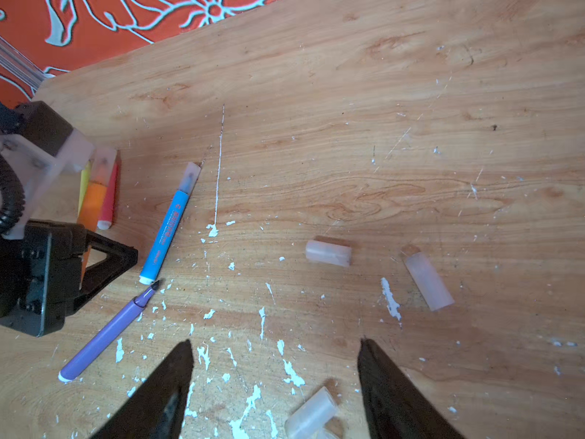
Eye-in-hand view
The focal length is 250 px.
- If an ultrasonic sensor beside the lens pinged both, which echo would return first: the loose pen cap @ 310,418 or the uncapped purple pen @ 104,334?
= the loose pen cap
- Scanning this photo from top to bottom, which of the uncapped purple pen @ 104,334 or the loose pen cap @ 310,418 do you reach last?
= the loose pen cap
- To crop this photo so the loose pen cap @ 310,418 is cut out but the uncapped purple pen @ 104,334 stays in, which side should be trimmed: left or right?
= right
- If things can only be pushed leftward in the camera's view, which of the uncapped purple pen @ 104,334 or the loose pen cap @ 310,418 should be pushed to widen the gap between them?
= the uncapped purple pen
